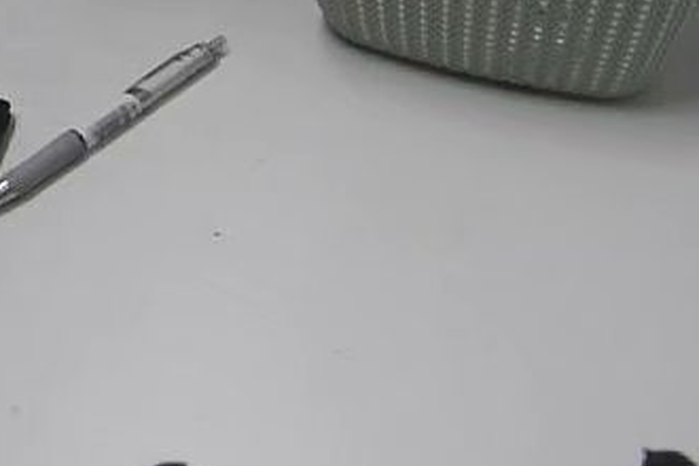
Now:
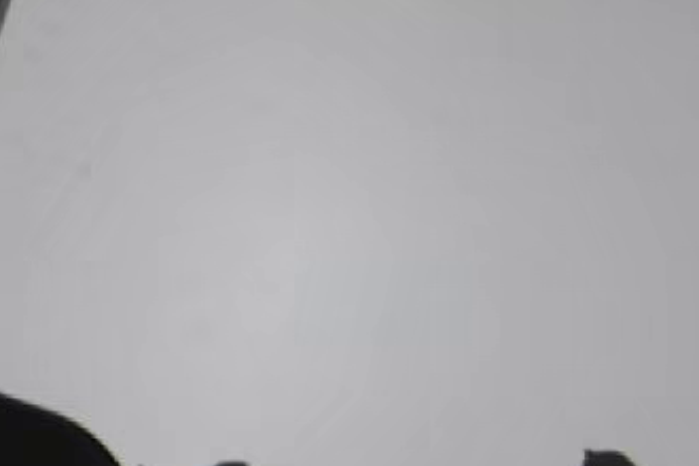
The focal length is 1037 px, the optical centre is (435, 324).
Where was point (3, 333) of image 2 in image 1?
out of view
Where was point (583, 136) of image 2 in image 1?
[459, 357]
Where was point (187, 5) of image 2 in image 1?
[110, 273]
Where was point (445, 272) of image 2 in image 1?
out of view
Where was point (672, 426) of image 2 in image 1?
out of view
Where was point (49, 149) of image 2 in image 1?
out of view
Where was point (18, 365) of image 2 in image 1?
out of view
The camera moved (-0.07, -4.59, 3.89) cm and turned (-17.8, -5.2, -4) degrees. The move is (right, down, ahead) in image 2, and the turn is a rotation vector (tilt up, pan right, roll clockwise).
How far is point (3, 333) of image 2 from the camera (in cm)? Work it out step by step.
In image 1: out of view, so can't triangulate
Depth by eye ≈ 32.7 cm
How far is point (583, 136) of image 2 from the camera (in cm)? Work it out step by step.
In image 1: (459, 357)
Lens distortion: small
With the camera's turn undone = (459, 357) rotated by (17.8, 5.2, 4) degrees = (566, 31)
Parallax in y = 31 - 136 = -105 px
Pixels from centre = 31 - 324 = -293 px
Depth = (focal length · move down - pixels from centre · move ahead) / parallax = (1037 · (-4.59) - (-293) · 3.89) / (-105) = (-4759.83 - (-1139.77)) / (-105) = -3620.06 / (-105) = 34.5 cm
